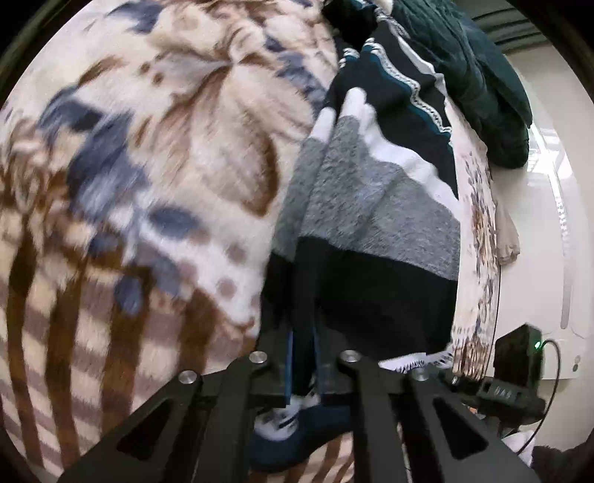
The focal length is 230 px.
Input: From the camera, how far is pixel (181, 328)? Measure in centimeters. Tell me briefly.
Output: I'd estimate 8.6 cm.
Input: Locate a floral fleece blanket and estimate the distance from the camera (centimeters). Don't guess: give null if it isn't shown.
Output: (156, 156), 8.4 cm
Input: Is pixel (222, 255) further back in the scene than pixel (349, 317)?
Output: nope
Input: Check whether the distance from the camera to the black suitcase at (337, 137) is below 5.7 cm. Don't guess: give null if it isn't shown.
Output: null
